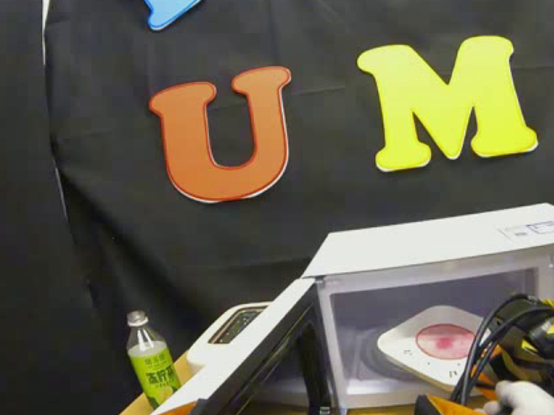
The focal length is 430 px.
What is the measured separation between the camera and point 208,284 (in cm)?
85.8

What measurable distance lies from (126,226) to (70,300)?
23.3 centimetres

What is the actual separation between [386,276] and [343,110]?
1.549 ft

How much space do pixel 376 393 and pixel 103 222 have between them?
0.690 metres

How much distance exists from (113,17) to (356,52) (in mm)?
597

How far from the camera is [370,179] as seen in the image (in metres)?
0.796

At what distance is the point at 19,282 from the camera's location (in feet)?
2.472

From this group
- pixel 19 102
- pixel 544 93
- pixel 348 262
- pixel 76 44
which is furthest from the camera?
pixel 76 44

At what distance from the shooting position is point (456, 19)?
29.19 inches

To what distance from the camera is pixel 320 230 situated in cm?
81.7

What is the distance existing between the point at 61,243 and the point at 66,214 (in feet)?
0.257

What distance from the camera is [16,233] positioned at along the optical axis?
768 mm

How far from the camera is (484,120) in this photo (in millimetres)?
740

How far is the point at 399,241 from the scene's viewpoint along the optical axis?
1.829ft

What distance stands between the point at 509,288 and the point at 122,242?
2.503 ft

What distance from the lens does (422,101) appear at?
0.766 m

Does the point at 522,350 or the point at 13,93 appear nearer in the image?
the point at 522,350

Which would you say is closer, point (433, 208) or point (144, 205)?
point (433, 208)

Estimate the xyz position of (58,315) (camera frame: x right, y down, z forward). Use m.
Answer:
(-0.483, 0.260, 0.811)

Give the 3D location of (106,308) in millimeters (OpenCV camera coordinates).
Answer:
(-401, 261, 901)

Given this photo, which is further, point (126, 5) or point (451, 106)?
point (126, 5)

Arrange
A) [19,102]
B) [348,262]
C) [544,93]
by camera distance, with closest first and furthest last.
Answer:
[348,262]
[544,93]
[19,102]

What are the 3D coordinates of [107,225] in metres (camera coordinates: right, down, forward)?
(-0.377, 0.042, 0.885)
